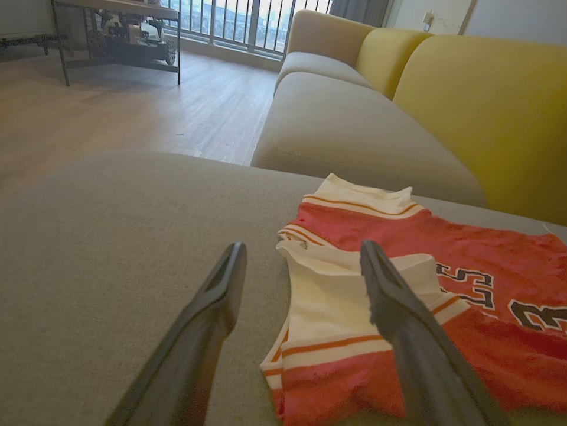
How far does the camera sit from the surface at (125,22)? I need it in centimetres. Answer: Close to 248.4 cm.
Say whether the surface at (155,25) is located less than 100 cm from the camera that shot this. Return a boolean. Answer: false
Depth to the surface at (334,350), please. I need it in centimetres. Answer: The depth is 17.9 cm.
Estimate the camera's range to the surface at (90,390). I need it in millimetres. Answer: Around 161 mm.
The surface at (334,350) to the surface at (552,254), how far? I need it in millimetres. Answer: They're about 344 mm apart.
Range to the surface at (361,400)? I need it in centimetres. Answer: About 16.2 cm from the camera.
